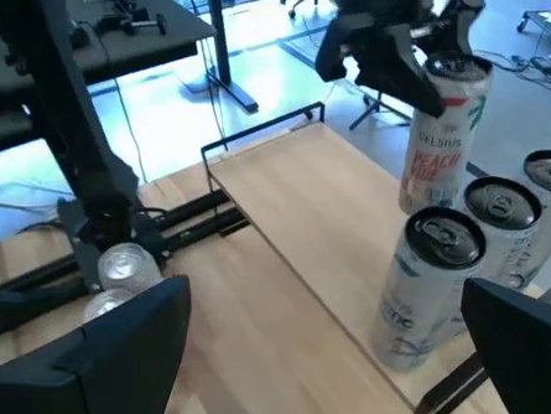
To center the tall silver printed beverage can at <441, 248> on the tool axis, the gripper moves 8.2 cm to the right and 5.1 cm down.
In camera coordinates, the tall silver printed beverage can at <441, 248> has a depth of 26.1 cm.
